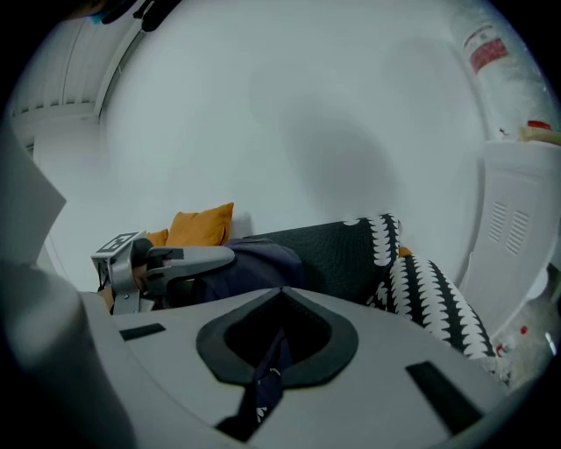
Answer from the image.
Query: Which of these is closer to the viewer: the surface at column 183, row 153 or the surface at column 181, row 277?
[A] the surface at column 181, row 277
[B] the surface at column 183, row 153
Result: A
Query: Can you tell if the surface at column 266, row 181 is closer to the camera than the backpack at column 254, row 260?
[A] No
[B] Yes
Result: A
Query: Tell me the distance from the viewpoint to the surface at column 259, row 209.
[A] 94.0 centimetres
[B] 44.9 centimetres
Result: B
